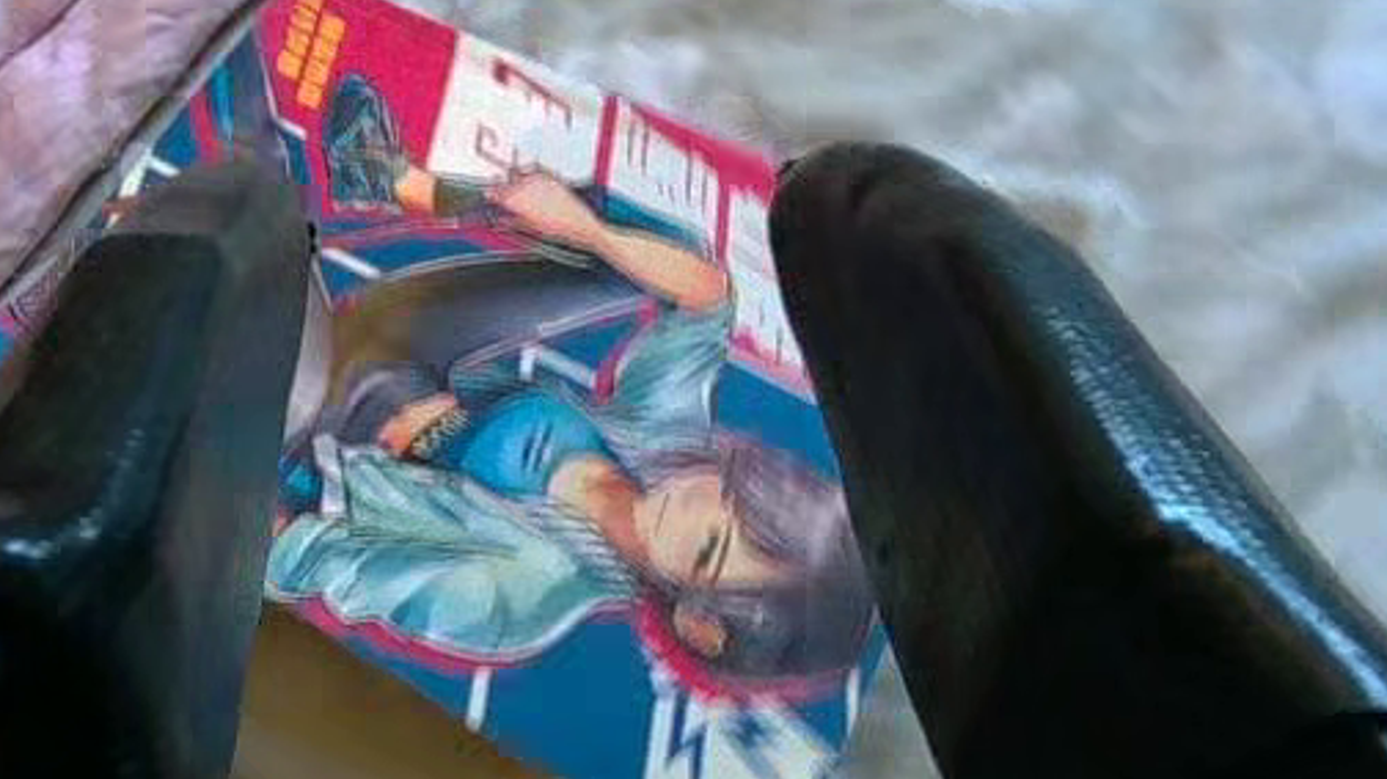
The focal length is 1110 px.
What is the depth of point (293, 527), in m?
0.23
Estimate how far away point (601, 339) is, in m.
0.24
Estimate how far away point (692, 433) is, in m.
0.23
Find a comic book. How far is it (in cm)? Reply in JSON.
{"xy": [562, 507], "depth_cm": 22.5}
